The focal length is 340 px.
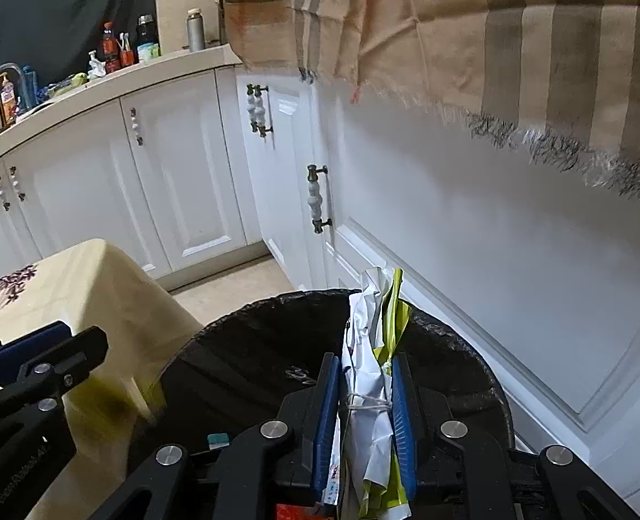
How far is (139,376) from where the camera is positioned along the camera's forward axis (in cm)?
26.9

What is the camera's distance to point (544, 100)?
0.404 feet

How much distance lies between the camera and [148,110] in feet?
2.75

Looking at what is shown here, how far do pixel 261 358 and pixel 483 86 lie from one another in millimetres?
282

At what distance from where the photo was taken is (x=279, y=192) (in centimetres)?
79.4

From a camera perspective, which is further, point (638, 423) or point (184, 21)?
point (184, 21)

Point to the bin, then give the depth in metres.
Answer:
(253,366), 0.306 metres

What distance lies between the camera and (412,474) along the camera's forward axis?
0.207 ft

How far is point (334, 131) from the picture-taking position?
17.44 inches

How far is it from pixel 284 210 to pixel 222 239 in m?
0.45

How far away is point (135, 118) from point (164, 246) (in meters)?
0.44

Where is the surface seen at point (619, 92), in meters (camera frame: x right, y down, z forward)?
(0.119, -0.073, 0.088)

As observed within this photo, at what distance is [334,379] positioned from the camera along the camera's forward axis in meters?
0.10

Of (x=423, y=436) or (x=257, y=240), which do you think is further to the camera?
(x=257, y=240)

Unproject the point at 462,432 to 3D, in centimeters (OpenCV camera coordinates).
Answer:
(3.3, 4.1, 6.9)

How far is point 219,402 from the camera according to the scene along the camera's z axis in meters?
0.28

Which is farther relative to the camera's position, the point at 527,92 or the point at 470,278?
the point at 470,278

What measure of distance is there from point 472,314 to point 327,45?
0.934ft
